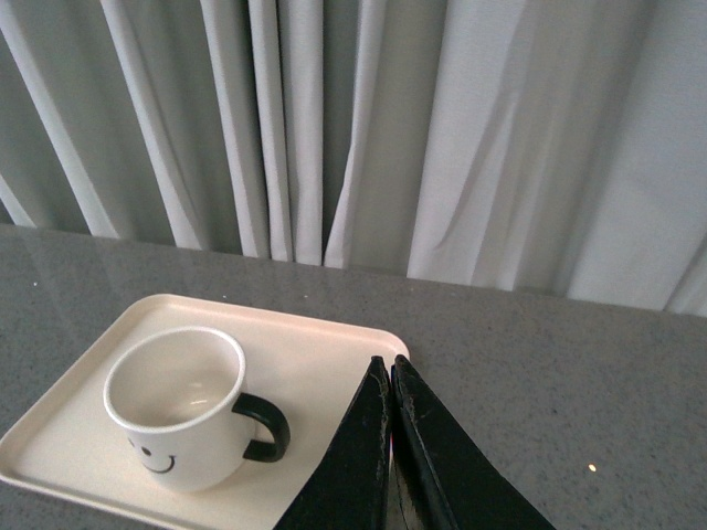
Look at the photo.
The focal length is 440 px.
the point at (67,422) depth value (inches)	14.5
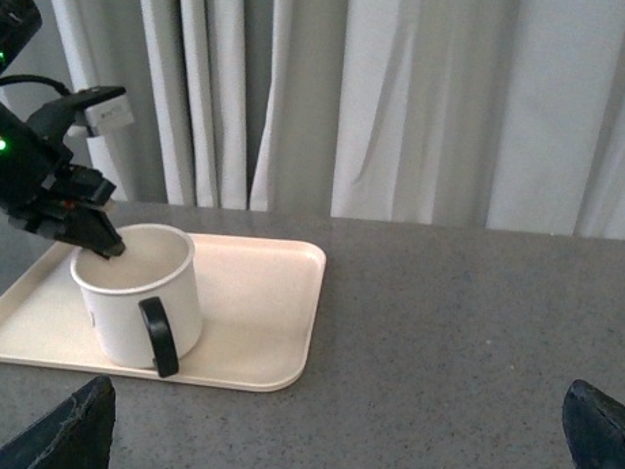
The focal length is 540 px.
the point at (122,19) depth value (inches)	25.0
